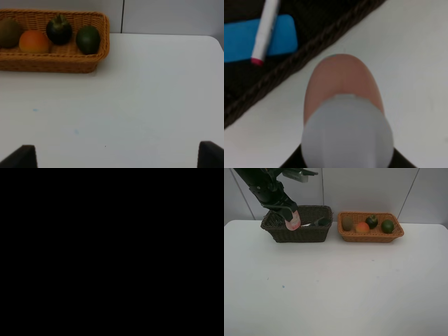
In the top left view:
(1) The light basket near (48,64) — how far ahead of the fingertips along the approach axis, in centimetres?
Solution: ~41 centimetres
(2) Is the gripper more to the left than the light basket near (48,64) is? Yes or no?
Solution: no
